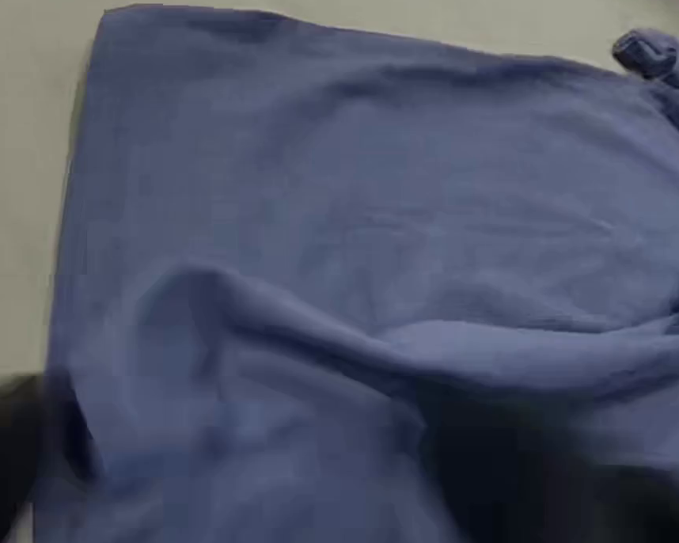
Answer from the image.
The range offset of point (73, 50) beyond point (6, 370) is 2.8 inches.
Given point (97, 229) and point (34, 331), the farther one from the lens is point (97, 229).
Of point (36, 332) and point (20, 161), nearest the camera position is point (36, 332).
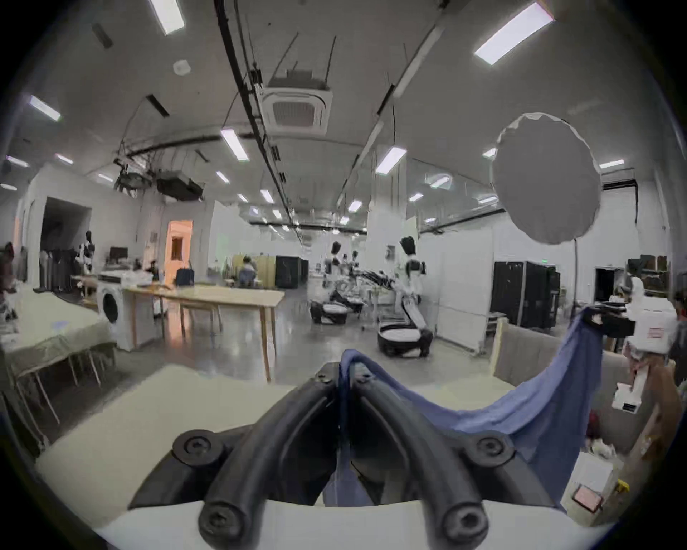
The range offset of point (201, 269) beyond point (370, 352) is 119.5 inches.
Given point (217, 365) and point (408, 299), the farther one from the lens is point (408, 299).
Of point (232, 156) and point (199, 333), nearest the camera position is point (199, 333).
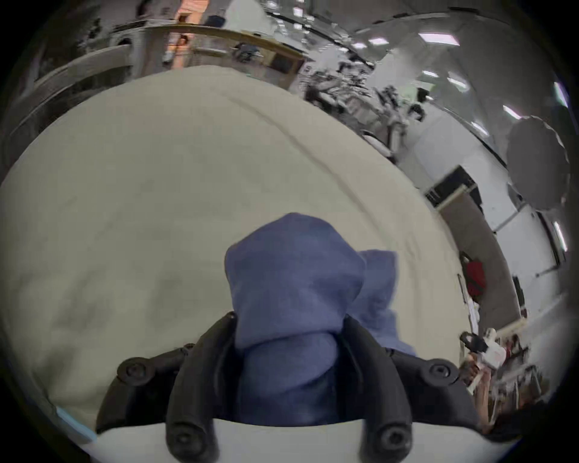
Given point (277, 162) and point (259, 86), the farther one from the lens is point (259, 86).
Of point (376, 146) and point (169, 103), nearest the camera position is point (169, 103).
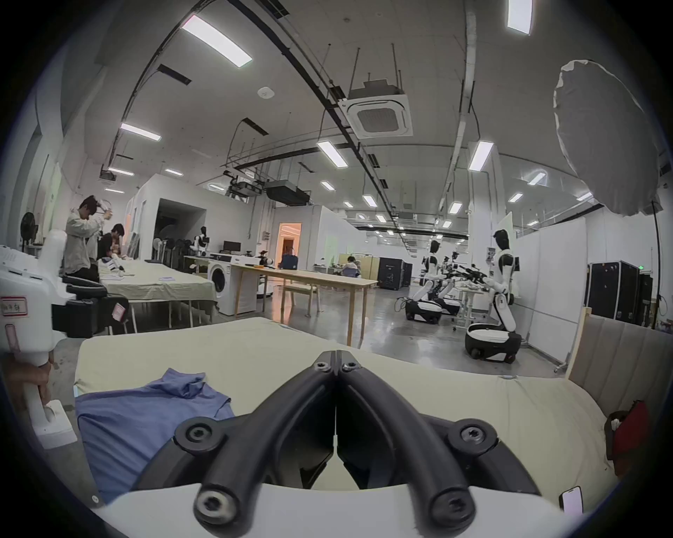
Given point (413, 310) and point (351, 101), the farther one from the lens is point (413, 310).
Of point (467, 384) and point (255, 327), nearest the camera position is point (467, 384).
